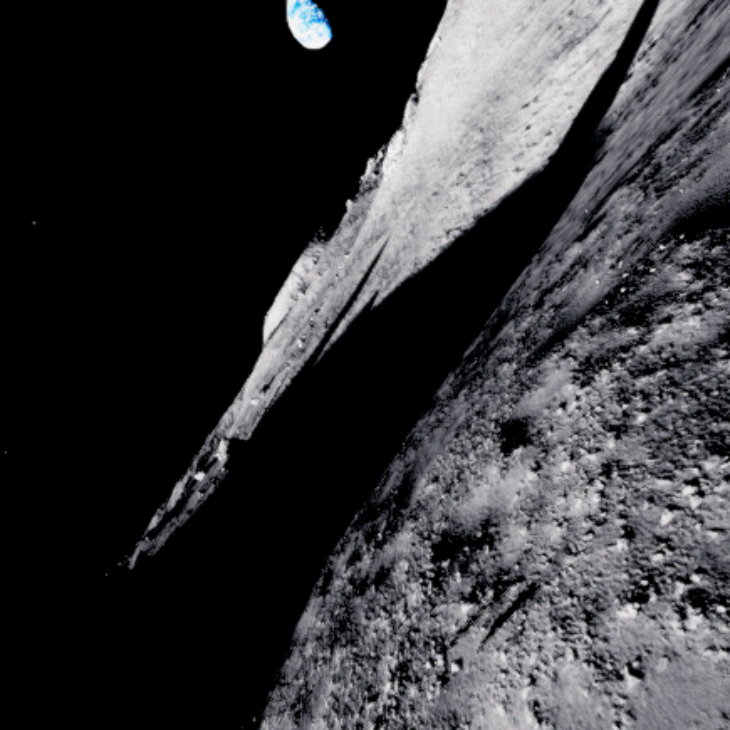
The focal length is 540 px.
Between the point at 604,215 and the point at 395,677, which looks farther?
the point at 604,215

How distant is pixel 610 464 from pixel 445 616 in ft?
4.74

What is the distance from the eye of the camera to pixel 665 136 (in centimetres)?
684

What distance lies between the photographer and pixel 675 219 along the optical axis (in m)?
4.20

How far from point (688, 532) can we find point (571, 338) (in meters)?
2.64

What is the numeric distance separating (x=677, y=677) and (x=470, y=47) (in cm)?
7587

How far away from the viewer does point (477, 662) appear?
105 inches

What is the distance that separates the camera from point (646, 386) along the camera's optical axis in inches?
117

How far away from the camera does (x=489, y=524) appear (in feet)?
11.9

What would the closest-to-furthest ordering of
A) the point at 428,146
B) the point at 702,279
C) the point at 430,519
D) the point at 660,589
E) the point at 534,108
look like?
the point at 660,589, the point at 702,279, the point at 430,519, the point at 534,108, the point at 428,146

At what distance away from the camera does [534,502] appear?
3.25 meters

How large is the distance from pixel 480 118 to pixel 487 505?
54.6 metres

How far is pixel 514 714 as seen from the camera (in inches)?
85.8

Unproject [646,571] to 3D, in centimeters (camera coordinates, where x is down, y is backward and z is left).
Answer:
(82, -208, -111)

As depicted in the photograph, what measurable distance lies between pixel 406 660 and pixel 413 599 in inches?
23.4

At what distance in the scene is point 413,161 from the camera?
79.1 metres

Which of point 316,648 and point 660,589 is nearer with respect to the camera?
point 660,589

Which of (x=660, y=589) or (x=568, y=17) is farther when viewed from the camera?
(x=568, y=17)

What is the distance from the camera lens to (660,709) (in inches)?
64.5

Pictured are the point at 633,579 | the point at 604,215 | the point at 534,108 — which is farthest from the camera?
the point at 534,108

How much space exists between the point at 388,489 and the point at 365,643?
11.0 ft

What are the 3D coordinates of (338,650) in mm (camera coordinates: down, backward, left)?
(2715, -4803, 249)

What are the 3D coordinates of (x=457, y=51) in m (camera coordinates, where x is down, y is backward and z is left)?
(-37.93, -71.31, -11.25)
